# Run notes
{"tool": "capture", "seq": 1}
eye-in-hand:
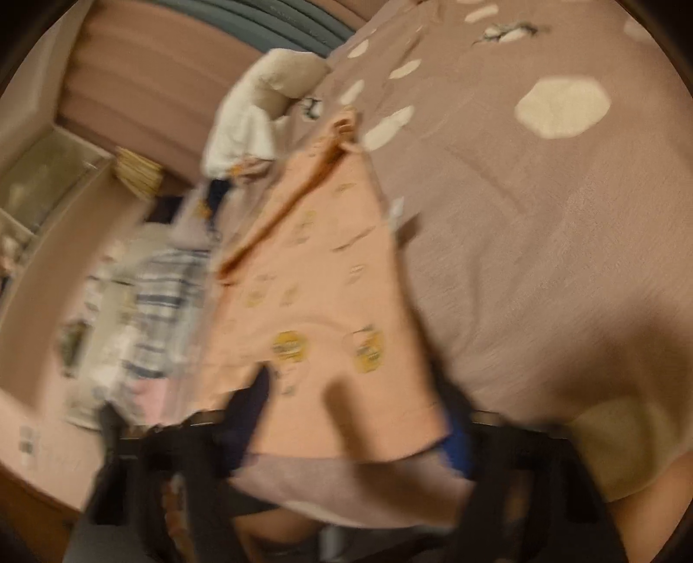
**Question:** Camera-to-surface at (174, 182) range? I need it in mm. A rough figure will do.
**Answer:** 1476 millimeters

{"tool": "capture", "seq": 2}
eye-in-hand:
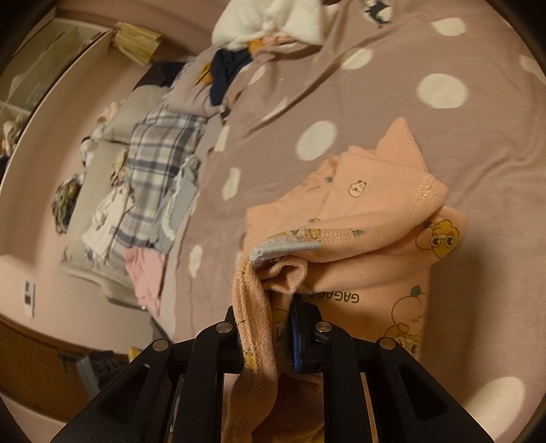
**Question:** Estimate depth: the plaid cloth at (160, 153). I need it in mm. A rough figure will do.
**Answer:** 663 millimeters

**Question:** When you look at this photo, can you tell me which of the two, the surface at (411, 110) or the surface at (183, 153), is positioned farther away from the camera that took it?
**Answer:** the surface at (183, 153)

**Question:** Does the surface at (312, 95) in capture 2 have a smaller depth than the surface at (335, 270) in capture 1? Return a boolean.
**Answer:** false

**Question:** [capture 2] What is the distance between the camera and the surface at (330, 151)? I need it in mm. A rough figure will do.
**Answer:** 237 millimeters

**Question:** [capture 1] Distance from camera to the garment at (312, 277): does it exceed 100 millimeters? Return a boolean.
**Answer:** true

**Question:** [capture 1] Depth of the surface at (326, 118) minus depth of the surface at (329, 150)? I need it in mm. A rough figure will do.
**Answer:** 201 millimeters

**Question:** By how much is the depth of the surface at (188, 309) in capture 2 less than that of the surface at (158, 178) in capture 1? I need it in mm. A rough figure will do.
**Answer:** 894 millimeters

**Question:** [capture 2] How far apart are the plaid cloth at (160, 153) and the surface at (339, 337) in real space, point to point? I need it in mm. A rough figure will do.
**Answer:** 812 millimeters

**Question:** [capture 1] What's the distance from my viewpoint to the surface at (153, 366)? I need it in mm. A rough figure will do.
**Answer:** 711 millimeters

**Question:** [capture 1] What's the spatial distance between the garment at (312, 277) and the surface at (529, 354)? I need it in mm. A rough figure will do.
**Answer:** 170 millimeters

